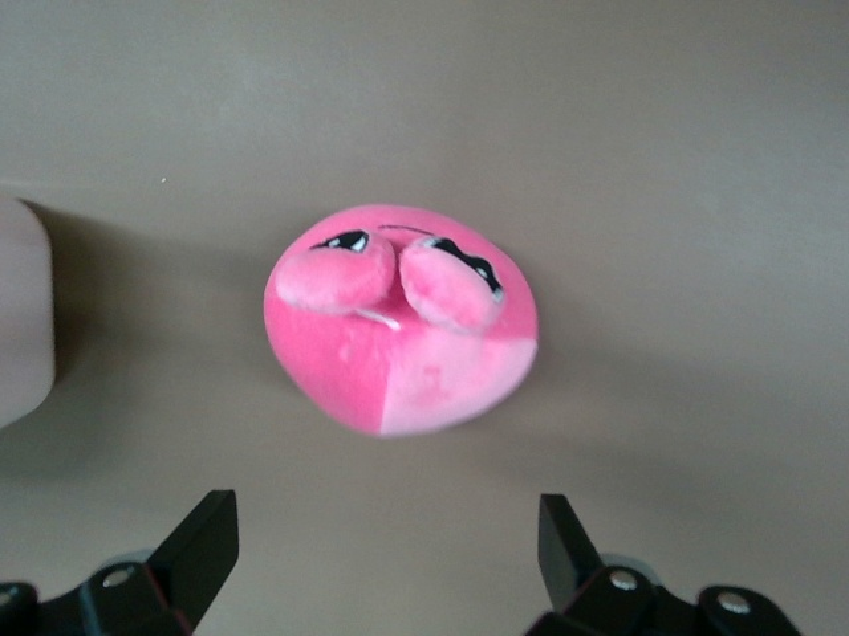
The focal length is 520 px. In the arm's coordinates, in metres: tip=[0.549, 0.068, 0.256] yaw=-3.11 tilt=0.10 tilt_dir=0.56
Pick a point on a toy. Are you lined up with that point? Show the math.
Toy: pixel (402, 318)
Spot straight below the gripper: (426, 385)
Offset right in the image ~ -0.012 m
Offset up in the image ~ 0.042 m
Image right, in the arm's axes = (cos(yaw), sin(yaw)) = (cos(-3.11), sin(-3.11)) = (-1.000, -0.032)
Image up, in the arm's axes = (-sin(yaw), cos(yaw)) = (0.032, -1.000)
Move = offset right * image right + offset up * image up = -0.012 * (-1.000, -0.032) + 0.042 * (0.032, -1.000) = (0.013, -0.042) m
Target = tip + move = (0.549, 0.068) + (0.013, -0.042) = (0.562, 0.026) m
Distance to move = sqrt(0.013**2 + (-0.042)**2) = 0.044 m
Lined up (within 0.02 m)? 0.044 >= 0.02, so no
